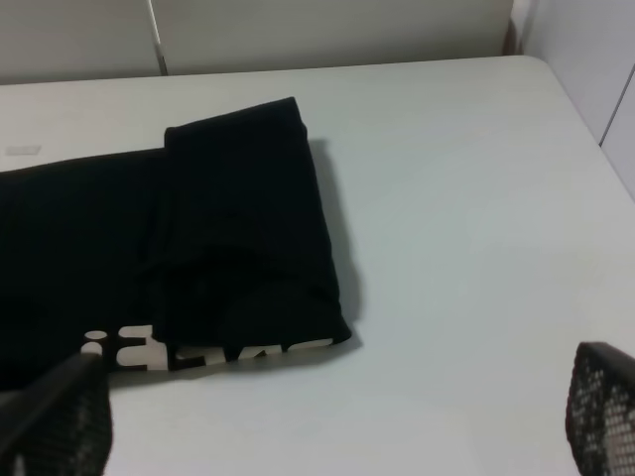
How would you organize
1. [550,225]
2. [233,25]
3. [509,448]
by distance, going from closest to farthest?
1. [509,448]
2. [550,225]
3. [233,25]

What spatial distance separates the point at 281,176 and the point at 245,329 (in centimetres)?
14.7

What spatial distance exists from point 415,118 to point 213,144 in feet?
0.708

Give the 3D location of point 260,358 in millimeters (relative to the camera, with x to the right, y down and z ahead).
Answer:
(-41, 83, 421)

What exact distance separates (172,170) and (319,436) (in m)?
0.257

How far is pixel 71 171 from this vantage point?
0.542 m

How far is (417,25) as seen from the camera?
704mm

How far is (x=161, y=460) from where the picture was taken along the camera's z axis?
0.373 m

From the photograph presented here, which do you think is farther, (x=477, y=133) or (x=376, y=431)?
(x=477, y=133)

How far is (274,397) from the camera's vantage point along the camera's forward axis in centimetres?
40.1

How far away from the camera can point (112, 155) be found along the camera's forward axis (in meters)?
0.558

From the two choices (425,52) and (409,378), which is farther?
(425,52)

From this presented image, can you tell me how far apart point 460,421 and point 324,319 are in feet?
0.357

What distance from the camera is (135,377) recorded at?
412 millimetres

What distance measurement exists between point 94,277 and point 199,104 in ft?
0.829

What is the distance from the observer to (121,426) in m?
0.386

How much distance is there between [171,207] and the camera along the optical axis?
512mm

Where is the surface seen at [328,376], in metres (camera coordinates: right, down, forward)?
(0.006, 0.094, 0.411)

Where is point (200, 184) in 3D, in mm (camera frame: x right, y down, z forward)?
(-96, -44, 489)

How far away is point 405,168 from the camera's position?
56.1 centimetres

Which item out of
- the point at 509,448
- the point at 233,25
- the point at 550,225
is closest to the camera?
the point at 509,448

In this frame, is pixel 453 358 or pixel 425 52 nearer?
pixel 453 358

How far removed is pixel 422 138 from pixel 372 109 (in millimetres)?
68
